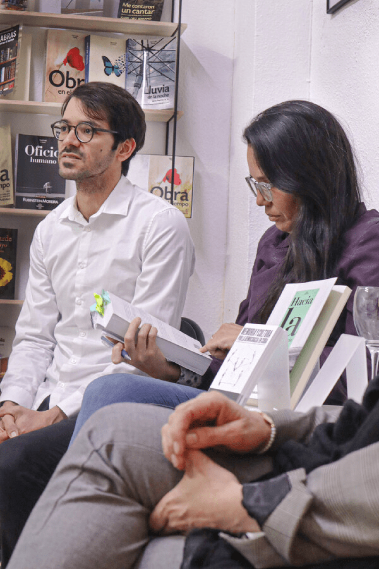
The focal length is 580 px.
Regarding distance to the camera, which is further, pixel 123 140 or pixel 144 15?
pixel 144 15

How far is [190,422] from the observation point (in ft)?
2.47

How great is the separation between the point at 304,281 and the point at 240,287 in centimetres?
109

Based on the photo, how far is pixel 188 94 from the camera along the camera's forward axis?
9.18 ft

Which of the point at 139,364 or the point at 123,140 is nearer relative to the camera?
the point at 139,364

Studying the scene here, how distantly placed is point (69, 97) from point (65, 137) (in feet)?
0.54

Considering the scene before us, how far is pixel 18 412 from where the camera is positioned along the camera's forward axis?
1.68m

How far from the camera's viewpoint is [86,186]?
196 cm

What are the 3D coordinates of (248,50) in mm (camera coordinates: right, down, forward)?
(259, -1026, 2531)

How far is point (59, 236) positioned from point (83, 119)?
41cm

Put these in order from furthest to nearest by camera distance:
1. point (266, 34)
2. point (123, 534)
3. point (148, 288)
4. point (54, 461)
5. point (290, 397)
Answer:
1. point (266, 34)
2. point (148, 288)
3. point (54, 461)
4. point (290, 397)
5. point (123, 534)

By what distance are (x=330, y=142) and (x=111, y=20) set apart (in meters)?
1.52

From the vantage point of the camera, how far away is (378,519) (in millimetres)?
667

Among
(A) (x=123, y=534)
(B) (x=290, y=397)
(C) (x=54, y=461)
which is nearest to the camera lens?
(A) (x=123, y=534)

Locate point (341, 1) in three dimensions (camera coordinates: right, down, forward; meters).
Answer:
(0.56, -1.04, 2.12)

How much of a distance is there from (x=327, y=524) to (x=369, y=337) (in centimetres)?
45

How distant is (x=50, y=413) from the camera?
5.41 feet

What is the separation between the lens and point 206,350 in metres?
1.43

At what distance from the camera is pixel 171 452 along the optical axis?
2.46ft

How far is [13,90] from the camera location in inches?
102

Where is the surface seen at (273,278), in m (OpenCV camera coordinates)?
(0.24, -0.02, 1.64)

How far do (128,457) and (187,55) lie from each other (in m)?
2.43

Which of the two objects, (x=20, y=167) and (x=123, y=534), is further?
(x=20, y=167)
